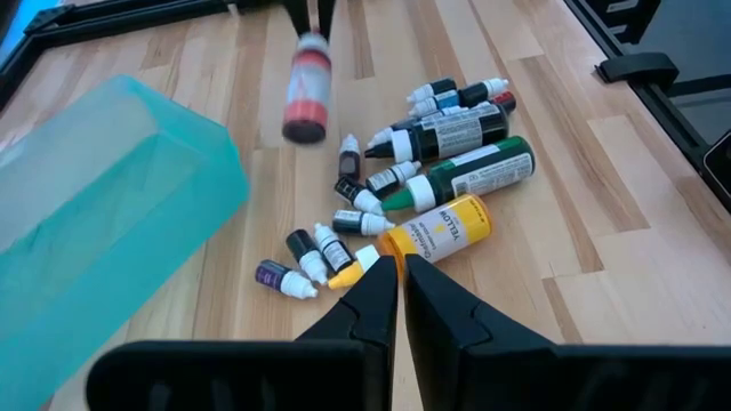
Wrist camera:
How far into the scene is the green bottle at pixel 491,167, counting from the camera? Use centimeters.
Approx. 27.5 centimeters.
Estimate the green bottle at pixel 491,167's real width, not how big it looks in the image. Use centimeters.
Approx. 2.7 centimeters.
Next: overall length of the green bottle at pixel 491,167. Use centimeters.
Approx. 11.9 centimeters.
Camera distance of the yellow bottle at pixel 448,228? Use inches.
Approx. 9.9 inches.
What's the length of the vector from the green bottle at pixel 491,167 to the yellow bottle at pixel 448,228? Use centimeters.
Approx. 6.3 centimeters.
